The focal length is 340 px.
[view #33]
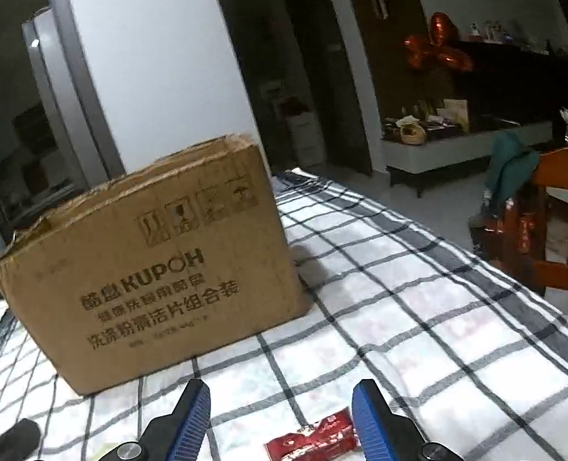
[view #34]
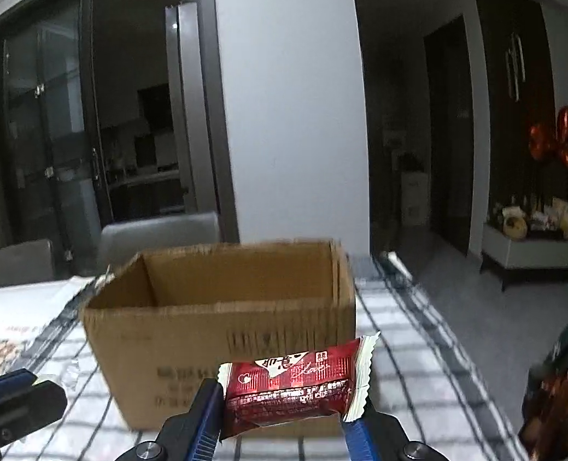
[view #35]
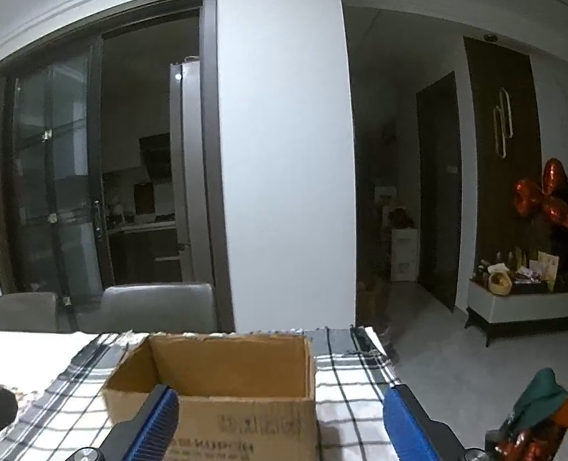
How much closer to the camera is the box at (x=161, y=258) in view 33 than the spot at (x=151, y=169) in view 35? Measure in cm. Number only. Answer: 349.4
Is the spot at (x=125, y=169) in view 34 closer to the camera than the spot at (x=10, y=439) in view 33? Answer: no
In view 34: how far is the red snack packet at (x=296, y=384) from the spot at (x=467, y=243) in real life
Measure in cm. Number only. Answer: 295.2
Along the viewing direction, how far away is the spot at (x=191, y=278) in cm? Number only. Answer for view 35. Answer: 183.7
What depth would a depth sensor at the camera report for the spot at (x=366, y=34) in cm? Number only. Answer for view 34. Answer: 319.1
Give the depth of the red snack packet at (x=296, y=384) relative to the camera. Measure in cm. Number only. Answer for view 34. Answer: 10.0
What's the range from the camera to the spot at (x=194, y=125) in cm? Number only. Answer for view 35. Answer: 161.5
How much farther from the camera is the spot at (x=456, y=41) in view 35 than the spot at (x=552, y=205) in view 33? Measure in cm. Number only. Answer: 64.9
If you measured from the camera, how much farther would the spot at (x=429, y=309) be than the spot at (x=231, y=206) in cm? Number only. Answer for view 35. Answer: 120.6
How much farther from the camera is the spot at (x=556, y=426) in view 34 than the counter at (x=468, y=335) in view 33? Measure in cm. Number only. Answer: 9.5
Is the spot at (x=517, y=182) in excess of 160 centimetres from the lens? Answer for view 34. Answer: yes
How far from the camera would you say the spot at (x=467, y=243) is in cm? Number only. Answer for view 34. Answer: 260.0
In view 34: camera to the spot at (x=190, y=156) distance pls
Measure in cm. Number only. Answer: 167.7
